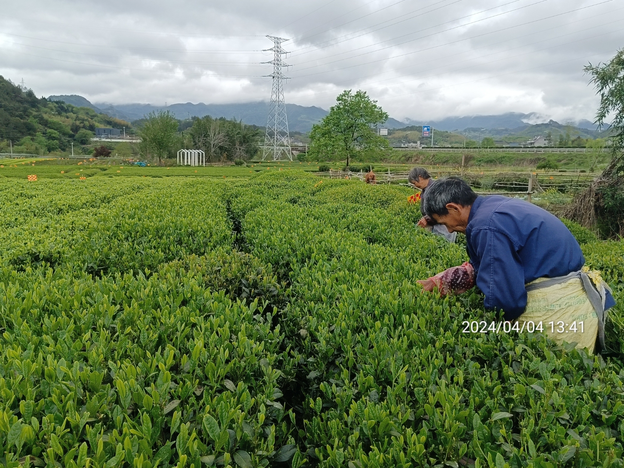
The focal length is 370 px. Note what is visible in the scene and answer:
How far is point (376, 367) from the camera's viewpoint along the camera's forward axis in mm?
2014

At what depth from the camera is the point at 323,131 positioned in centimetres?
3159

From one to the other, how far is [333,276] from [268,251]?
1.35 m

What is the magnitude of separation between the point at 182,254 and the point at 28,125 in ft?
260

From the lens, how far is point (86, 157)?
54188 millimetres

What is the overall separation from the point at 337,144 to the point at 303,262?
27892 mm

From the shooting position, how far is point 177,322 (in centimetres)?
233

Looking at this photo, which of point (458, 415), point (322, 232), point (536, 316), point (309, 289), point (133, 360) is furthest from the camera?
point (322, 232)

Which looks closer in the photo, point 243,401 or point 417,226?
point 243,401

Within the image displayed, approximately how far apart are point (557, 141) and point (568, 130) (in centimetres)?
292

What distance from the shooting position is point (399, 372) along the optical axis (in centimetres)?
188

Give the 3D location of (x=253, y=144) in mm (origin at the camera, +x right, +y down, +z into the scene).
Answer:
(-9749, -14968, 62031)

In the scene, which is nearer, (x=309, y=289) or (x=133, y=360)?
(x=133, y=360)

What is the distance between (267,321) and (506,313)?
1.55m

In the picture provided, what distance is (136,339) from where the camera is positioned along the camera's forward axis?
216cm

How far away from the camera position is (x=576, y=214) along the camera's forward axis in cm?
1283

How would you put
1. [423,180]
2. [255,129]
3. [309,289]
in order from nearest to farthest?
1. [309,289]
2. [423,180]
3. [255,129]

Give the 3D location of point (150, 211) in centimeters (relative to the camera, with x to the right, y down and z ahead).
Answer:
(-264, -37, 607)

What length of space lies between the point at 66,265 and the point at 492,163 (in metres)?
52.2

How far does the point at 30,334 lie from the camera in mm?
2094

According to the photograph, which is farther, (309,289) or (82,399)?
(309,289)

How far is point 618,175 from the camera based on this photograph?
11945 mm

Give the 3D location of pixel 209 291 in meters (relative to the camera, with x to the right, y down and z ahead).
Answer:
(-0.81, 0.46, 2.92)
